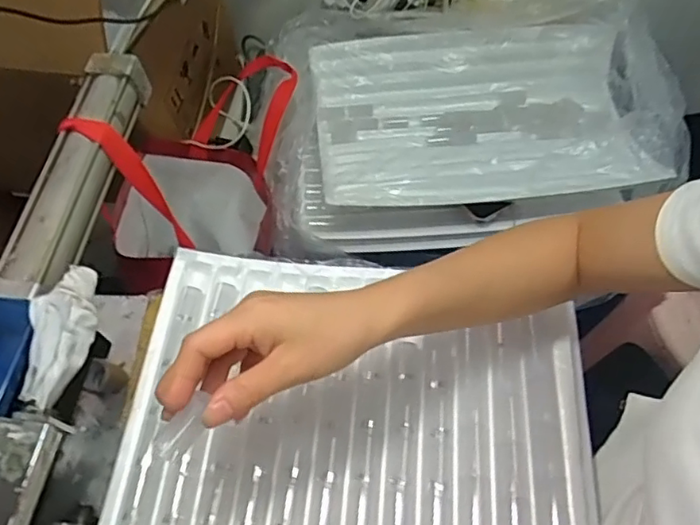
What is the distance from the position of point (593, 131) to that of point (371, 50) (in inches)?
13.87

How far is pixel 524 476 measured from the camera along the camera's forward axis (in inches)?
16.77

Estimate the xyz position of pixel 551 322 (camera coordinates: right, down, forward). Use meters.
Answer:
(0.166, 0.049, 0.478)

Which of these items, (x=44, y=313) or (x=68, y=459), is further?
(x=68, y=459)

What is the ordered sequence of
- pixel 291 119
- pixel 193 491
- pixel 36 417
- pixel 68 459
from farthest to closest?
1. pixel 291 119
2. pixel 68 459
3. pixel 193 491
4. pixel 36 417

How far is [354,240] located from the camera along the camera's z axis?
32.70 inches

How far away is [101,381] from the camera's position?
60.2cm

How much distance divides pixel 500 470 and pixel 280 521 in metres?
0.163

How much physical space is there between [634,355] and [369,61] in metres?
0.577

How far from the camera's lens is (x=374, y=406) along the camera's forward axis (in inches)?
17.68

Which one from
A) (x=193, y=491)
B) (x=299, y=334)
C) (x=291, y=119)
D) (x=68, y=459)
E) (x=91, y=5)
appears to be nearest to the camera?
(x=299, y=334)

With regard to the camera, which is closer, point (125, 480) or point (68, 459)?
point (125, 480)

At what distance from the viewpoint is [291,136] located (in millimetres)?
826

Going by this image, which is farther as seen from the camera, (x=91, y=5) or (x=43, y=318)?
(x=91, y=5)

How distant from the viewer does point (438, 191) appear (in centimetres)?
76.1

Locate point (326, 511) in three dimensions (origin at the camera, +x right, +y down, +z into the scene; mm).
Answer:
(-17, 178, 416)

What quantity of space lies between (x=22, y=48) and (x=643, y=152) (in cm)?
80.2

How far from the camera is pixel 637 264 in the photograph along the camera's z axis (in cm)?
36.0

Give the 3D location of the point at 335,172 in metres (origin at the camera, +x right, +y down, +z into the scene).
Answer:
(-0.019, -0.124, 0.815)

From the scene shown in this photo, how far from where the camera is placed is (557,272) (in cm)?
38.9

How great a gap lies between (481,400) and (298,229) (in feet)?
1.340

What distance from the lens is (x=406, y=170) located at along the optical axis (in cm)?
80.7

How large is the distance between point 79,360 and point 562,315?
0.385 m
